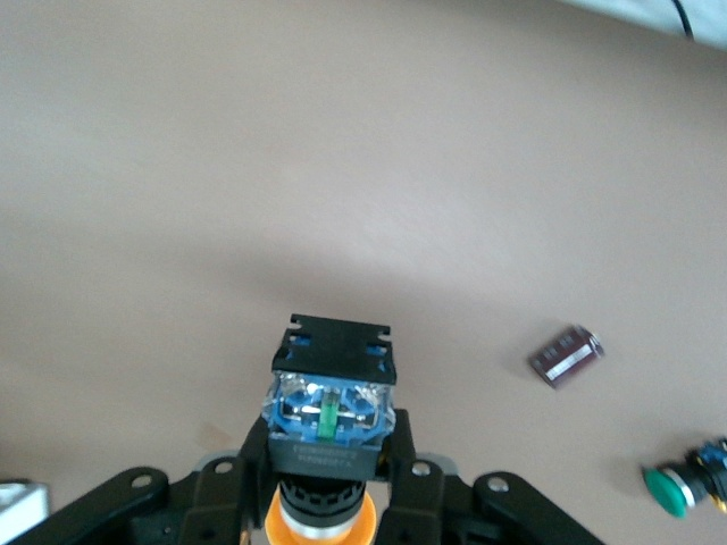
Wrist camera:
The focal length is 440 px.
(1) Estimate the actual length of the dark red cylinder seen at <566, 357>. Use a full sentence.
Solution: At its longest, the dark red cylinder seen at <566, 357> measures roughly 5.6 cm.
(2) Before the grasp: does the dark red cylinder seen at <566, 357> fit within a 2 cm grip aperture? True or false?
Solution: false
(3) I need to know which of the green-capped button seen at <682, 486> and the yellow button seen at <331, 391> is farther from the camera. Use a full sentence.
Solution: Looking at the green-capped button seen at <682, 486> and the yellow button seen at <331, 391>, the one further back is the green-capped button.
